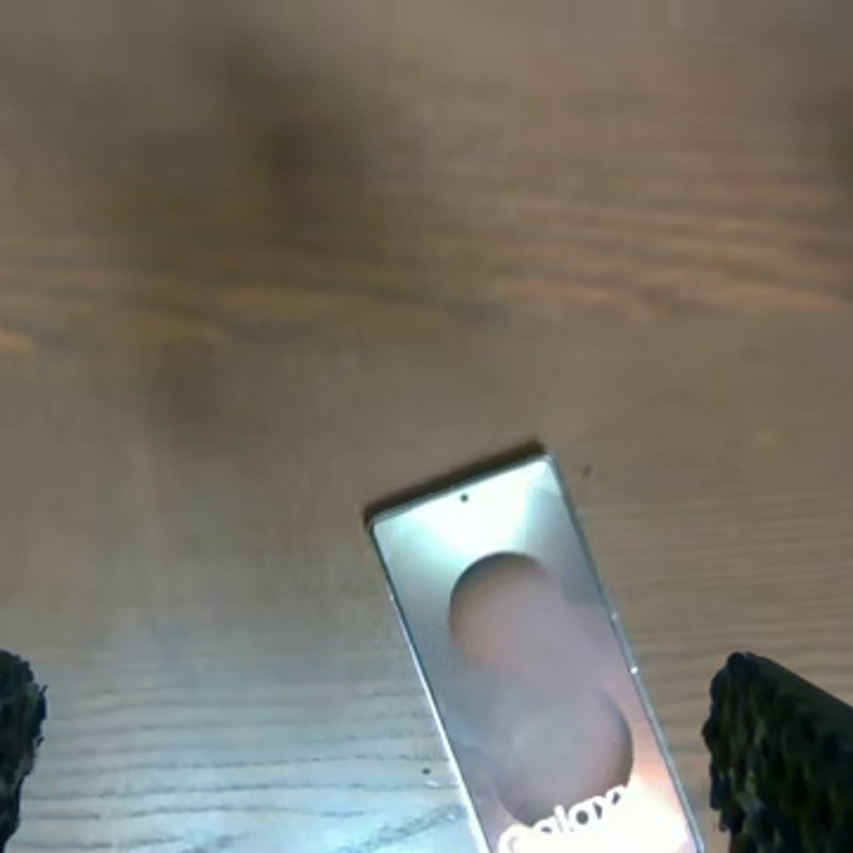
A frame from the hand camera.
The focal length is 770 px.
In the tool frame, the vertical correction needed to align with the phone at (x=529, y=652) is 129 mm down.
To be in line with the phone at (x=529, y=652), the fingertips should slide 56 mm to the right.
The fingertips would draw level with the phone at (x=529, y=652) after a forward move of 150 mm.
